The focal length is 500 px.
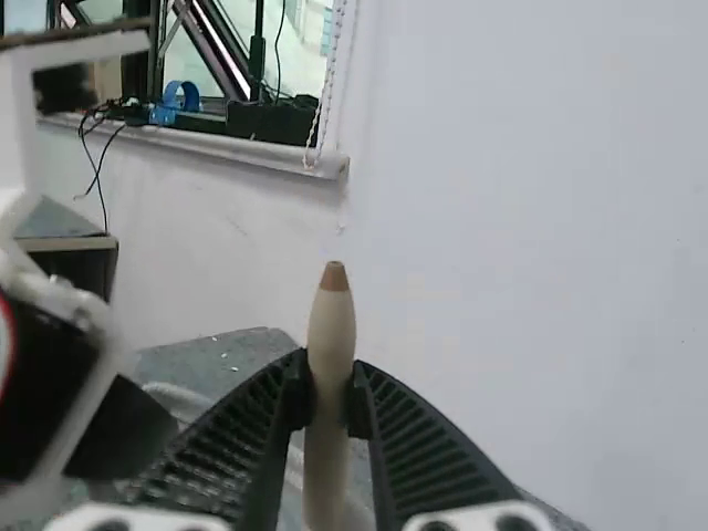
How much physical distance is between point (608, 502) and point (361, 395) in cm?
39.6

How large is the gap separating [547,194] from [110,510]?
1.398 feet

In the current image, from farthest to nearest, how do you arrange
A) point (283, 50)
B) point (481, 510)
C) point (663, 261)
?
point (283, 50)
point (663, 261)
point (481, 510)

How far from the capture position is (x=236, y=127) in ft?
2.716

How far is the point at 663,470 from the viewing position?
0.385m

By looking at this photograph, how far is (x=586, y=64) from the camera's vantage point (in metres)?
0.408

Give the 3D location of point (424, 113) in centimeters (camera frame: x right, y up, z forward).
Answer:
(6.3, 16.0, 52.1)

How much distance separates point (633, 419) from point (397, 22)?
447 mm

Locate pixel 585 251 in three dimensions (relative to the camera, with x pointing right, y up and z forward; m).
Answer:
(0.184, 0.012, 0.415)

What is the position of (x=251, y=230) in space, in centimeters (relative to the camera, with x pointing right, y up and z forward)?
(-17.0, 5.4, 75.7)

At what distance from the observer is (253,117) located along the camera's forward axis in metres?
0.794

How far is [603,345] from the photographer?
40.9 centimetres

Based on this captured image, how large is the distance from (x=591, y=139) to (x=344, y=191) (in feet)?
0.952

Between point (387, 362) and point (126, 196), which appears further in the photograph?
point (126, 196)

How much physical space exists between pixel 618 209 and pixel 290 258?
425mm

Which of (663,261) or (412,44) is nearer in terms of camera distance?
(663,261)

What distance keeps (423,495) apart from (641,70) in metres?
0.405

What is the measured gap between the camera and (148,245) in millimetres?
1025

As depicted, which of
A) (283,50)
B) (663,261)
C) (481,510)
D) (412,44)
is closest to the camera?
(481,510)

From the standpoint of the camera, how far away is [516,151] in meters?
0.453

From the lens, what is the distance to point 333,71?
0.611 metres

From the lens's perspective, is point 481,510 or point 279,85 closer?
point 481,510

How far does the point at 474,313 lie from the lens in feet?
1.611
